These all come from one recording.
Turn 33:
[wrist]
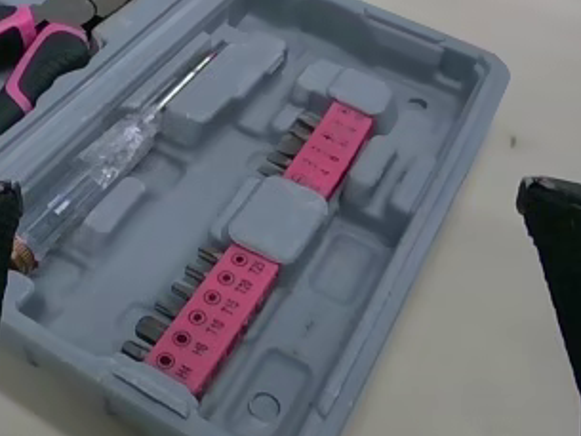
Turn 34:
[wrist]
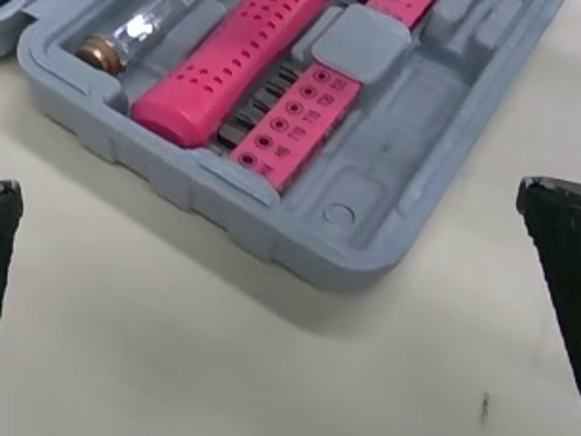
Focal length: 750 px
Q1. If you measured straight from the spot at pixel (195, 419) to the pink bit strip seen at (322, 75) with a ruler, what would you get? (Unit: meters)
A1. 0.10 meters

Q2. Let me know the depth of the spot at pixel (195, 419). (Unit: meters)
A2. It's about 0.16 meters away.

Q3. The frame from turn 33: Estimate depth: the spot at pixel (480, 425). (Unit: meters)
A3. Looks like 0.21 meters.

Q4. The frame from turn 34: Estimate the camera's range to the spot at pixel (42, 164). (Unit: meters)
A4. Close to 0.19 meters.

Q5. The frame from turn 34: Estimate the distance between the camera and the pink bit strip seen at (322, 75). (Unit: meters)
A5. Close to 0.21 meters.

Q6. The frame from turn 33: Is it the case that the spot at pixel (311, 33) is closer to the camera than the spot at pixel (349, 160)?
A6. Nope.

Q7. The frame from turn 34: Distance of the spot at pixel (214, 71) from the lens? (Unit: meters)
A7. Estimated at 0.20 meters.

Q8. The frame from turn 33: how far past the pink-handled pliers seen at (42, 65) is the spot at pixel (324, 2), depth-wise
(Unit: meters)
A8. Depth difference is 0.05 meters.

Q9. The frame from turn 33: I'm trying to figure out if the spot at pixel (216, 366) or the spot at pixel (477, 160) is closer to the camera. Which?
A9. The spot at pixel (216, 366), I think.

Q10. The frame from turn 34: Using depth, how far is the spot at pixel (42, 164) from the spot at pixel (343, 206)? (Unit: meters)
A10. About 0.08 meters apart.

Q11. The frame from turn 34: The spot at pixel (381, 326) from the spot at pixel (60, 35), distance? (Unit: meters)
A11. About 0.12 meters, straight-line.

